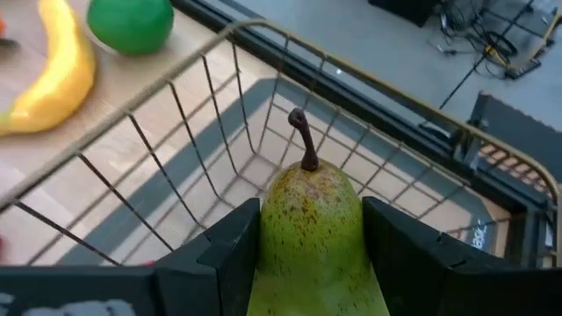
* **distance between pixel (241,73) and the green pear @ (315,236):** 28.4 cm
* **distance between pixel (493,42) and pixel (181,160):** 254.5 cm
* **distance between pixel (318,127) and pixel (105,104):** 21.8 cm
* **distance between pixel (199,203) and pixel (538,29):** 283.7 cm
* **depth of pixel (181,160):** 26.3 cm
